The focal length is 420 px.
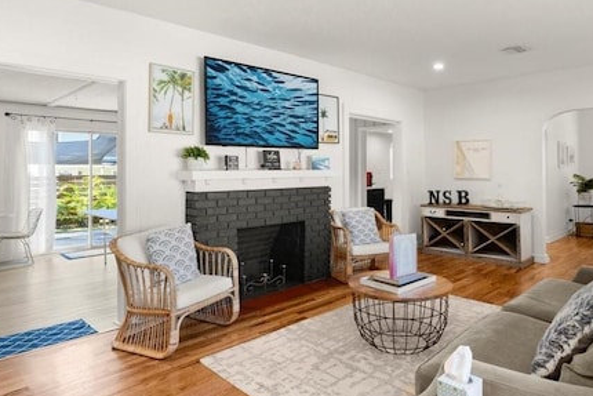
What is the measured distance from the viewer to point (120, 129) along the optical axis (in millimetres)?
3747

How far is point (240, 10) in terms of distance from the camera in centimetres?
347

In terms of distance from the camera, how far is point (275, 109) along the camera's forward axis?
180 inches

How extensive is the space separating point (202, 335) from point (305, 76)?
3.02 metres

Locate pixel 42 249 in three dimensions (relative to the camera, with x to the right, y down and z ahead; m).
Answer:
(-3.95, 0.77, 7.14)

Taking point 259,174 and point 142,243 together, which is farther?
point 259,174

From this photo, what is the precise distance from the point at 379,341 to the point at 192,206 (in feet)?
6.76

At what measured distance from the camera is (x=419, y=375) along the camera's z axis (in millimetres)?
1872

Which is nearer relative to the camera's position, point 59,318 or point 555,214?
point 59,318

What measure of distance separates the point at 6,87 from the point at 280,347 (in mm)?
5116

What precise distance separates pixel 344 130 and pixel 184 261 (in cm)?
279

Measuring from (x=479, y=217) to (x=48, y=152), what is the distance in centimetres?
675

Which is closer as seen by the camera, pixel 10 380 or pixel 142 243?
pixel 10 380

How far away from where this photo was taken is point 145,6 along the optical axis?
11.3 ft

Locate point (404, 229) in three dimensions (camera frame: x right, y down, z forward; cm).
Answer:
(172, 49, 645)

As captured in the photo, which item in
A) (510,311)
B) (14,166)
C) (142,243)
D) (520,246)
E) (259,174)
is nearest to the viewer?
(510,311)

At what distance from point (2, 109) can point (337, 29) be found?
5.56 m

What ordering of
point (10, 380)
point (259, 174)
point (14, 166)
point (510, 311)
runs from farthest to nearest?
point (14, 166) → point (259, 174) → point (10, 380) → point (510, 311)

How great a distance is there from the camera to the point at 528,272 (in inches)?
200

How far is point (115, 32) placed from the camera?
11.7 ft

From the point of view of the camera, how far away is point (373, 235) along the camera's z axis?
498 centimetres

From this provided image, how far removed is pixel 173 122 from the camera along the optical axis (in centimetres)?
393

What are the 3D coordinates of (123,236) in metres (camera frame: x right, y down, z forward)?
(-1.38, 0.30, 3.58)
